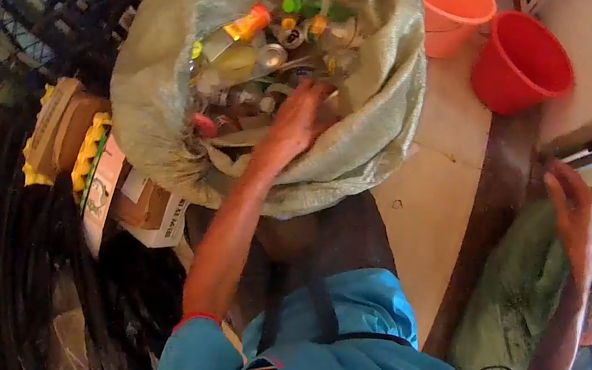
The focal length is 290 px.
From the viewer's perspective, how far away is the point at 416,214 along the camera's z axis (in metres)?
0.78

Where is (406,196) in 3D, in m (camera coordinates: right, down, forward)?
(0.322, 0.034, 0.794)

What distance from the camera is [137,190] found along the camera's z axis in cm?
63.7

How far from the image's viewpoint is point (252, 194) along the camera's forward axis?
0.37 m

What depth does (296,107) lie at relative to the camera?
37.6 cm

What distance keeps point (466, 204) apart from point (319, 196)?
0.57 metres

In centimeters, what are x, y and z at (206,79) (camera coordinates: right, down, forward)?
(-20.1, -22.9, 57.0)

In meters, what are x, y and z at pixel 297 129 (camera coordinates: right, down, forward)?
(0.000, -0.072, 0.369)

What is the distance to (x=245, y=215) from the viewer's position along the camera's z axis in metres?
0.36

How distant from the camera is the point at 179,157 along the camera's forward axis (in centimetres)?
43.9

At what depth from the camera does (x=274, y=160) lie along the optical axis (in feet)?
1.21

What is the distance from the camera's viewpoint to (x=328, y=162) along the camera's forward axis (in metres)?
0.39

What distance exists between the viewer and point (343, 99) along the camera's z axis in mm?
396
